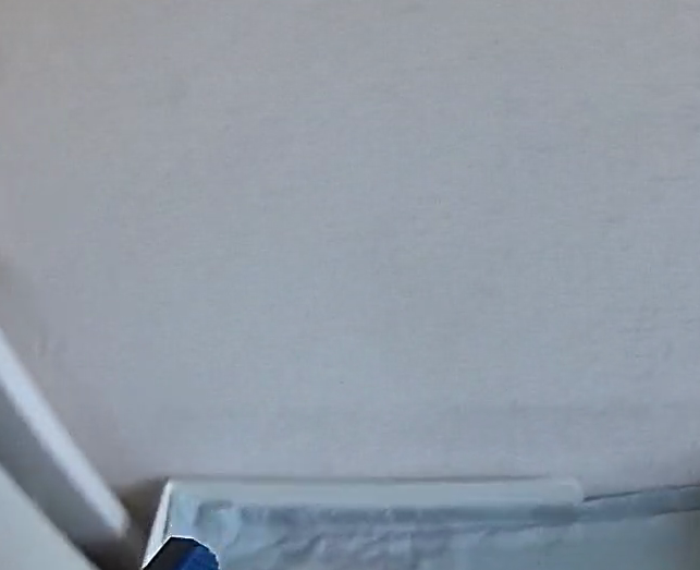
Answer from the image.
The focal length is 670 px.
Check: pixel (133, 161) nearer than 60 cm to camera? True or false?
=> true
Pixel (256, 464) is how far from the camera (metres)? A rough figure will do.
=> ~0.47 m
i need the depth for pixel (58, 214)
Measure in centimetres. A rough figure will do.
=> ~35 cm
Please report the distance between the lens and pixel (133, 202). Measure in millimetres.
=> ~343 mm
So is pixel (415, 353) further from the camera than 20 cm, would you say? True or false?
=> true
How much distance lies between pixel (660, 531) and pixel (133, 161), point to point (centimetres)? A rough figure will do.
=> ~42 cm
